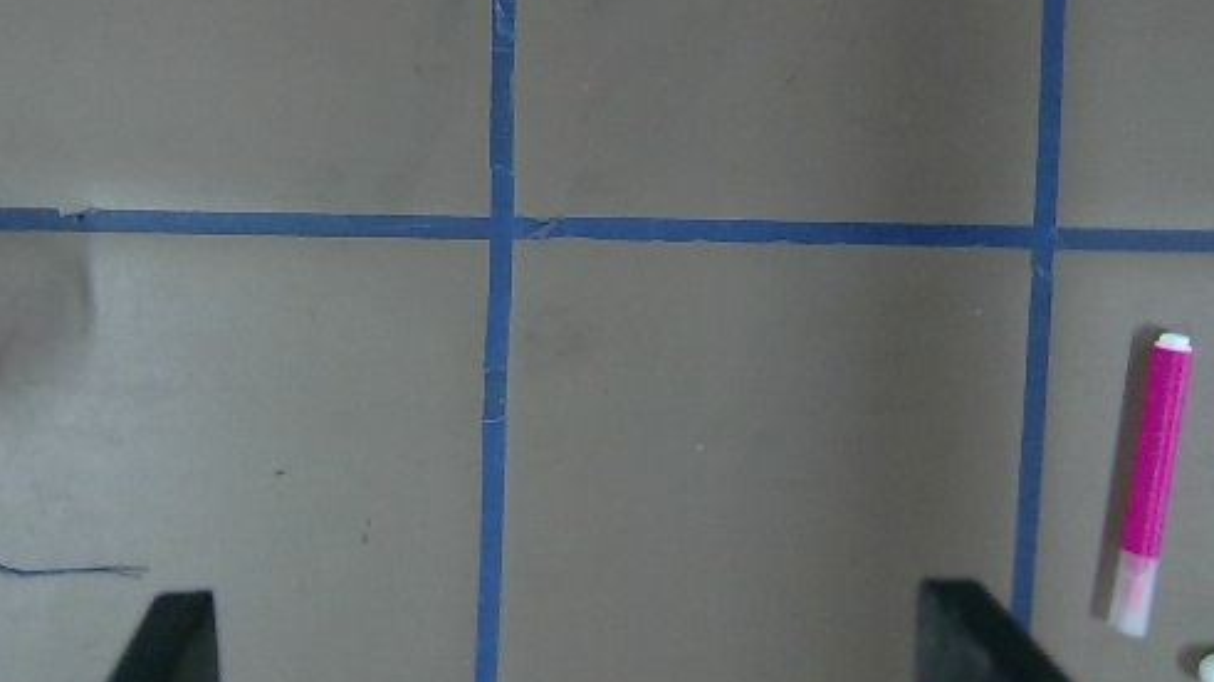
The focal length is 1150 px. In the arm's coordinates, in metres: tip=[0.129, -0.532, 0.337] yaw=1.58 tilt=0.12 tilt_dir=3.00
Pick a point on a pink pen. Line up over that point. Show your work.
Pink pen: at (1170, 357)
Going straight down, the gripper lands at: (492, 337)
Offset right in the picture: about 0.295 m
Offset up in the picture: about -0.014 m
Picture right, in the arm's axes = (cos(yaw), sin(yaw)) = (cos(1.58), sin(1.58)) = (-0.009, 1.000)
Picture up, in the arm's axes = (-sin(yaw), cos(yaw)) = (-1.000, -0.009)
Move = offset right * picture right + offset up * picture up = 0.295 * (-0.009, 1.000) + (-0.014) * (-1.000, -0.009) = (0.011, 0.295) m
Target = tip + move = (0.129, -0.532) + (0.011, 0.295) = (0.140, -0.237) m
Length of the move = sqrt(0.011^2 + 0.295^2) = 0.295 m
Lined up to begin with (within 0.02 m)? 0.295 >= 0.02, so no
